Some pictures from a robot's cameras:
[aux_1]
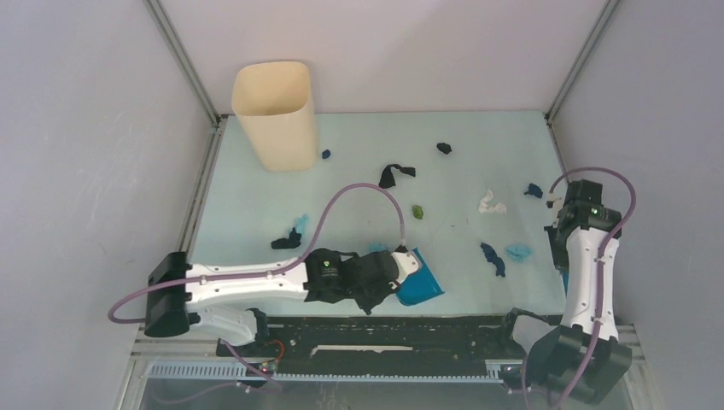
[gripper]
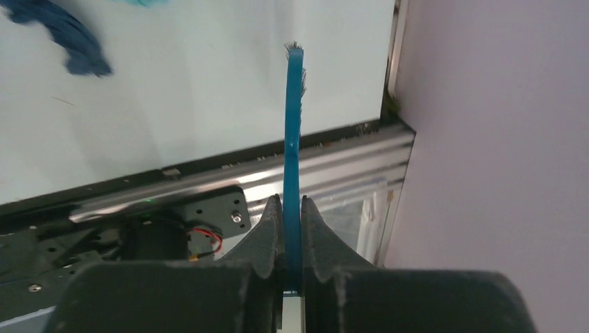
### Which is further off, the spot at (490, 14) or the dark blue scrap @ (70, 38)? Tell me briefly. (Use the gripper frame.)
The spot at (490, 14), by depth.

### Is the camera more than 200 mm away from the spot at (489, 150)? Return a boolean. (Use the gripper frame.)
true

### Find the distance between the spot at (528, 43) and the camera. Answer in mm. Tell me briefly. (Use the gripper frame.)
218 mm.

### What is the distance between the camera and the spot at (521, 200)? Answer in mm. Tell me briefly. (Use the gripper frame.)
That's 259 mm.

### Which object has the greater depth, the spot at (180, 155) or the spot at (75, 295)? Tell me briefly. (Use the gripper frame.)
My answer is the spot at (180, 155).

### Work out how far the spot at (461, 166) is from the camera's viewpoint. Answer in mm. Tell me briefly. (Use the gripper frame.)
About 315 mm from the camera.

